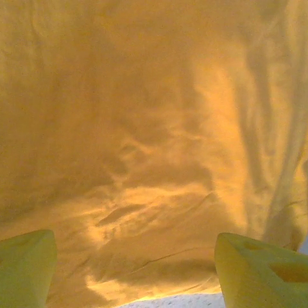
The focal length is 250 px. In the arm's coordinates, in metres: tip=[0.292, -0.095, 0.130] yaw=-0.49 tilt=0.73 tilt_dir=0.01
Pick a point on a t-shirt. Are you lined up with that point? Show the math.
T-shirt: pixel (131, 128)
Spot straight below the gripper: (38, 181)
Gap right in the image ≈ 0.084 m
Gap up in the image ≈ 0.037 m
Image right, in the arm's axes = (cos(yaw), sin(yaw)) = (cos(-0.49), sin(-0.49)) = (0.882, -0.471)
Image up, in the arm's axes = (-sin(yaw), cos(yaw)) = (0.471, 0.882)
Move = gap right × image right + gap up × image up = 0.084 × (0.882, -0.471) + 0.037 × (0.471, 0.882) = (0.092, -0.007) m
Goal = tip + move = (0.292, -0.095) + (0.092, -0.007) = (0.384, -0.102) m
Length of the move = √(0.092² + (-0.007)²) = 0.092 m
Lined up (within 0.02 m)? 0.092 ≥ 0.02, so no
